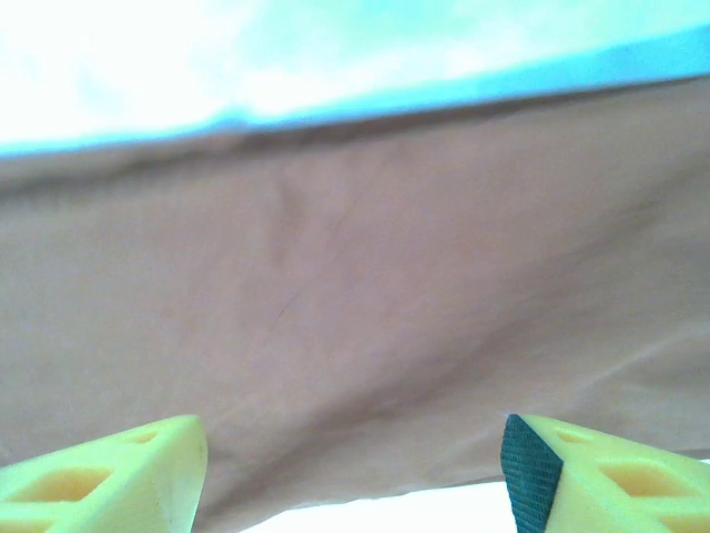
What's the camera's distance to the spot at pixel (144, 19)?
(A) 5.2 cm (B) 10.1 cm (C) 37.8 cm (D) 19.6 cm
Answer:
D
Is the spot at pixel (526, 489) nearer the camera than the spot at pixel (401, 116), or is it the reverse?
(A) the spot at pixel (526, 489) (B) the spot at pixel (401, 116)
Answer:
A
is the spot at pixel (115, 84) further away than 30 cm from cam
(A) No (B) Yes
Answer:
A
Which is closest to the camera between the spot at pixel (429, 53) and the spot at pixel (188, 501)?
(A) the spot at pixel (188, 501) (B) the spot at pixel (429, 53)
Answer:
A
The spot at pixel (271, 88): less than 40 cm from camera?
(A) Yes (B) No
Answer:
A
